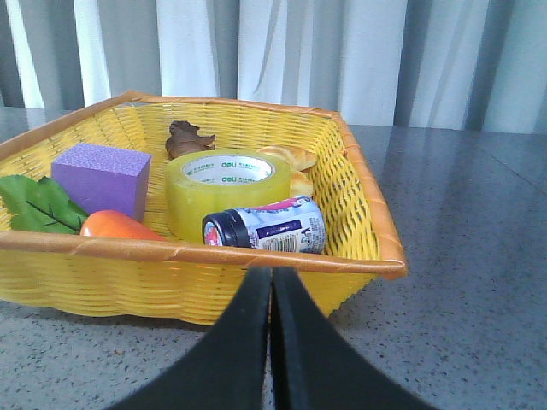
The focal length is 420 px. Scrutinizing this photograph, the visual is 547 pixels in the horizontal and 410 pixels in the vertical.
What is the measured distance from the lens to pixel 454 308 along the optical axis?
11.81 inches

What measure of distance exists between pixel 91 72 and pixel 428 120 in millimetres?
591

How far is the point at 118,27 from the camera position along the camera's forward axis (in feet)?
2.352

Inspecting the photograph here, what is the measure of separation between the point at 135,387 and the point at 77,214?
13.2 centimetres

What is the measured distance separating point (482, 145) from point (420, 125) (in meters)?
0.118

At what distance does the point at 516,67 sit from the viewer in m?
0.724

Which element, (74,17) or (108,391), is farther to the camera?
(74,17)

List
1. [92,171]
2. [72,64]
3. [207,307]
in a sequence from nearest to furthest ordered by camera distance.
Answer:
1. [207,307]
2. [92,171]
3. [72,64]

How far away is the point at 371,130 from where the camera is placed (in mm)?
722

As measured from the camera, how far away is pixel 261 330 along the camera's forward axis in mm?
81

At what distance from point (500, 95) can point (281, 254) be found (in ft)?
2.313

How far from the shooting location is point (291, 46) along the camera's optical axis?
0.695m

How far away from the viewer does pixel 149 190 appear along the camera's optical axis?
44.0cm

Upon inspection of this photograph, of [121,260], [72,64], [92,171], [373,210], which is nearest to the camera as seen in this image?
[121,260]

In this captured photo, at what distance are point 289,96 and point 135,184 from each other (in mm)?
471

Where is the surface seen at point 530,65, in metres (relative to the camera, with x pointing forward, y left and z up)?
(0.713, -0.436, 0.218)

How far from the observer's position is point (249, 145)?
22.12 inches

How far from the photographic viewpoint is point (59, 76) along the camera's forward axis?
76.5 cm

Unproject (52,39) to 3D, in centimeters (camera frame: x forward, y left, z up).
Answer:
(73.6, 37.8, 26.9)

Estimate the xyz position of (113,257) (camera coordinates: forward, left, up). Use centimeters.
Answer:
(21.5, 8.0, -3.2)

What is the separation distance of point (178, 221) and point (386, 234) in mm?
176

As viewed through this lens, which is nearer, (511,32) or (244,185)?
(244,185)

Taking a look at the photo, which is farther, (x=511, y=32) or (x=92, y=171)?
(x=511, y=32)
